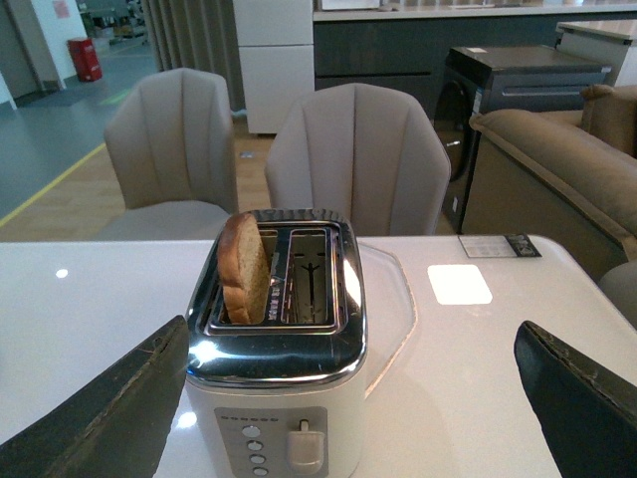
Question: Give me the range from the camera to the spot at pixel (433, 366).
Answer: approx. 50.9 cm

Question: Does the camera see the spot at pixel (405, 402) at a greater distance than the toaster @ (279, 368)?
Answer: yes

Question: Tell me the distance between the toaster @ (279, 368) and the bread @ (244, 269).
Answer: approx. 10.2 cm

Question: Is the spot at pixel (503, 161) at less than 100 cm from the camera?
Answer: no

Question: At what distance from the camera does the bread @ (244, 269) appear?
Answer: approx. 34.8 cm

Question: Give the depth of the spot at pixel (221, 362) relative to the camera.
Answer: approx. 28.4 cm

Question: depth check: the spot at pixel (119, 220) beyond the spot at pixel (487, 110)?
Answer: no

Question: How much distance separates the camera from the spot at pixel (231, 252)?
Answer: approx. 33.7 cm

